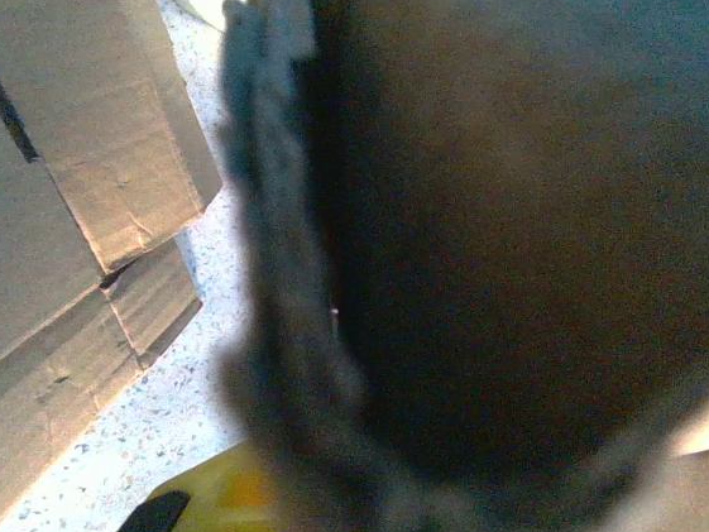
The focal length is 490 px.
Looking through the camera, point <119, 6> is about 0.188 m away.
distance from point <119, 6> to point <52, 135> is roughly 0.058 m
Looking at point <145, 211> and point <52, 135>, what sits nearer the lens is point <52, 135>.
Taking depth into account, point <10, 407> and point <183, 118> are 0.139 m apart.
